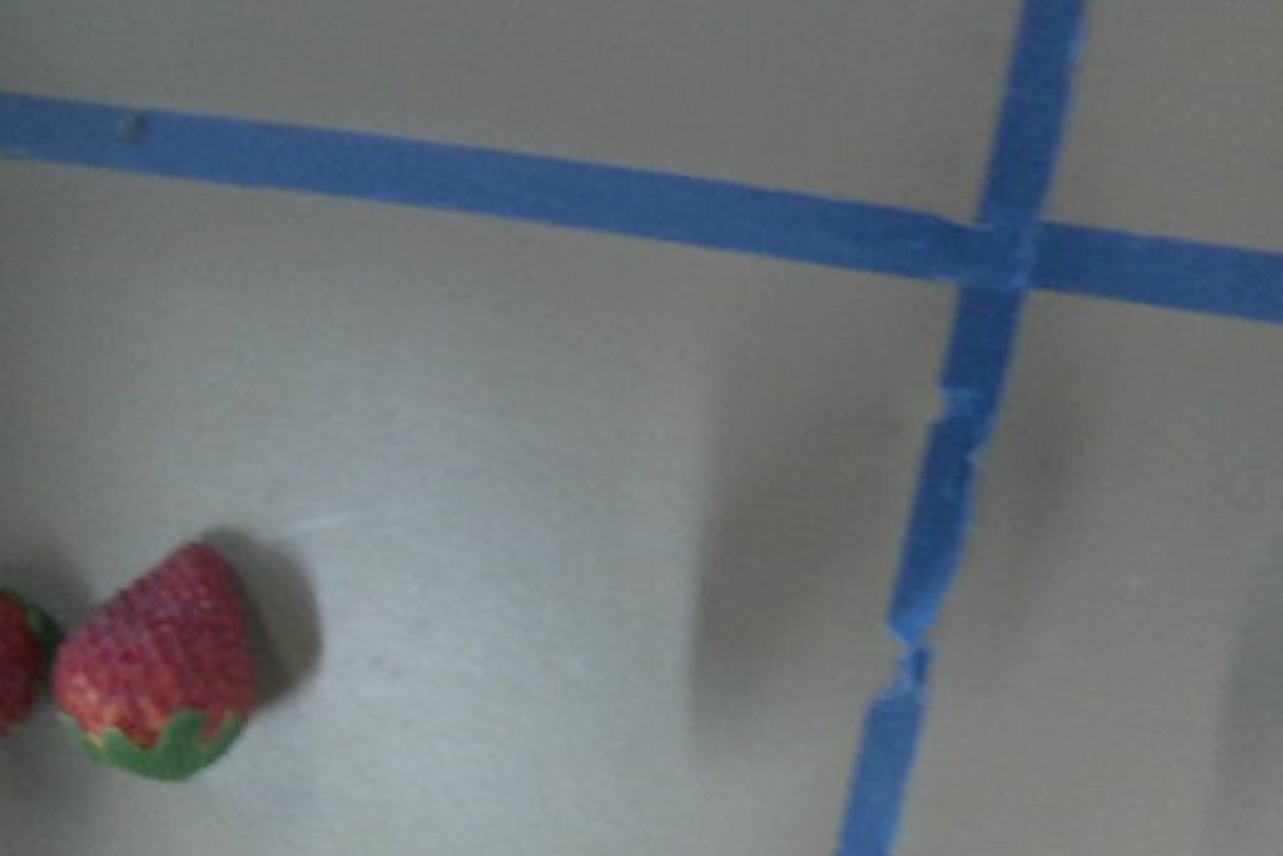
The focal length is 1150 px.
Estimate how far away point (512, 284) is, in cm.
18.4
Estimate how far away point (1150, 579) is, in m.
0.18
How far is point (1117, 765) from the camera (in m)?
0.19
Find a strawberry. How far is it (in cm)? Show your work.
Location: (155, 683)
Endpoints: (82, 738), (244, 619)
Size in pixels = sqrt((244 - 82)^2 + (738 - 619)^2) = 201 px
True size: about 3.1 cm
Depth = focal length * true size / size in pixels = 1150 * 3.1 / 201 = 17.7 cm
